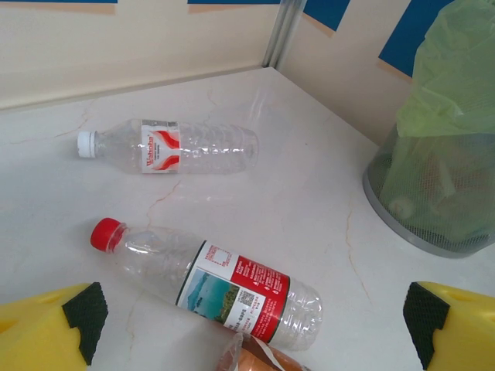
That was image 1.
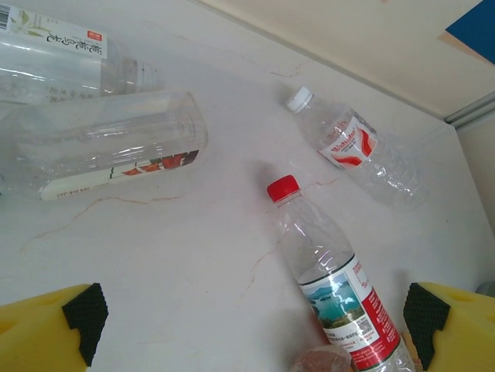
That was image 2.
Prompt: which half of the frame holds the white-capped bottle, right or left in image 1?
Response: left

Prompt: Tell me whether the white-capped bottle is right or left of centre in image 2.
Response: right

